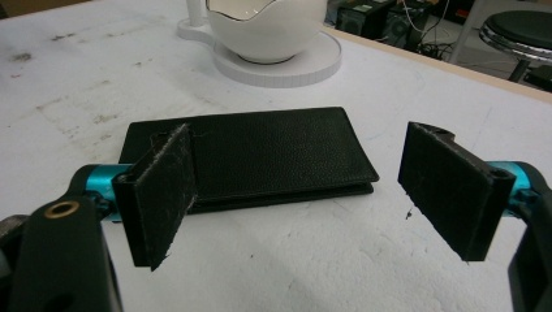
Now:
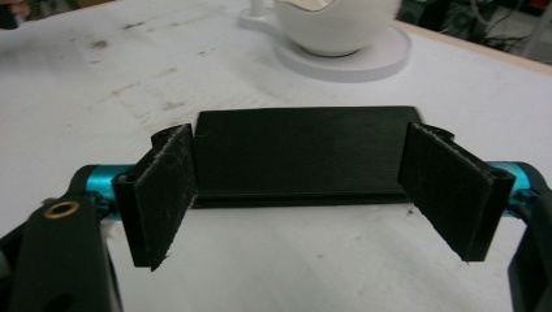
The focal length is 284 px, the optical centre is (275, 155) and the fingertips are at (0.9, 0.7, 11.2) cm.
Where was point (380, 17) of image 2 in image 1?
[309, 25]
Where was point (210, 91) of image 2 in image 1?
[146, 102]
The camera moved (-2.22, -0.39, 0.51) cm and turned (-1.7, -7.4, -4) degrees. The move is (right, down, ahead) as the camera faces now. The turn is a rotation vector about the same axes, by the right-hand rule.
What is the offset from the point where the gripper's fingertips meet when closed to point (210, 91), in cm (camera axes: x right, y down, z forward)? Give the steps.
Same point in image 1: (146, 102)
Lens distortion: small
With the camera's turn undone = (146, 102) rotated by (1.7, 7.4, 4) degrees = (191, 89)
Disparity in x = 191 − 210 = -19 px
Pixels from centre = 191 − 275 = -84 px
Depth = (focal length × move right − pixels from centre × move ahead) ÷ disparity = (284 × (-2.22) − (-84) × 0.51) ÷ (-19) = (-630.48 − (-42.84)) ÷ (-19) = -587.64 ÷ (-19) = 30.9 cm
Right of the camera = (x − centre x) × depth ÷ focal length = (210 − 275) × 30.9 ÷ 284 = -7.1 cm
Down from the camera = (y − centre y) × depth ÷ focal length = (91 − 155) × 30.9 ÷ 284 = -7.0 cm
Offset = (right, down, depth) − fingertips = (-7.1, -7.0, 30.9) − (0.9, 0.7, 11.2) = (-8.0, -7.7, 19.7) cm
Between the fingers? no
